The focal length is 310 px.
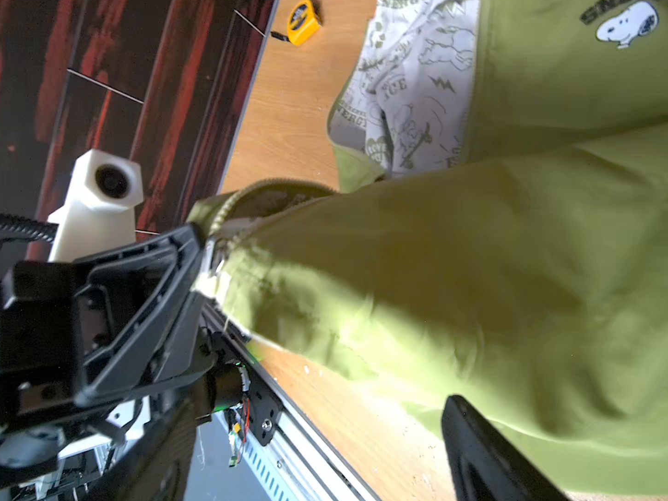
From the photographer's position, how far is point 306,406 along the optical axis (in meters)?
0.442

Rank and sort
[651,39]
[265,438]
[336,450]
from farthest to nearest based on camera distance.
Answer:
[265,438], [336,450], [651,39]

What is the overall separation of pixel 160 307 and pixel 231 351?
440mm

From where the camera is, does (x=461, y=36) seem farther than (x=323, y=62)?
No

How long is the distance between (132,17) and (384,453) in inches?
27.80

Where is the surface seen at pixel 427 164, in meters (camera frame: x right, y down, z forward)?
(0.091, -0.080, 0.308)

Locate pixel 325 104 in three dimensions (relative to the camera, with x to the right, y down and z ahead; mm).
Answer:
(-14, -214, 474)

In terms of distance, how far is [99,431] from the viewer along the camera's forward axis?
0.555 feet

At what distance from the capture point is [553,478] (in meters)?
0.242

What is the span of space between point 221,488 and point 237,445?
0.278 ft

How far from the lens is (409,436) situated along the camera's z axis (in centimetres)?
35.5

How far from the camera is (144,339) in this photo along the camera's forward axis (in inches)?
5.30

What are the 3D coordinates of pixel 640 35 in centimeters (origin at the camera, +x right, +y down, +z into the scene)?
(23.2, -15.4, 24.5)

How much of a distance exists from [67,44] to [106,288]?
50.8 cm

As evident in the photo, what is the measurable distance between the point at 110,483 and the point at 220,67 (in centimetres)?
70.0

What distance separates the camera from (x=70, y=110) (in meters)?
0.459

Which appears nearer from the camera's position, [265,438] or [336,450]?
[336,450]

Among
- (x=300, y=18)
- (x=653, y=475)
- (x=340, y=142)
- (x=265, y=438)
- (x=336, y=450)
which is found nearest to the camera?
(x=653, y=475)

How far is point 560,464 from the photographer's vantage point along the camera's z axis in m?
0.238

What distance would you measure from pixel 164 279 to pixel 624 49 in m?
0.363

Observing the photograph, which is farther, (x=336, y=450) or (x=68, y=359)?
(x=336, y=450)

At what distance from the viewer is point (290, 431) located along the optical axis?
1.478 ft

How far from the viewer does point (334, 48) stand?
47.4cm
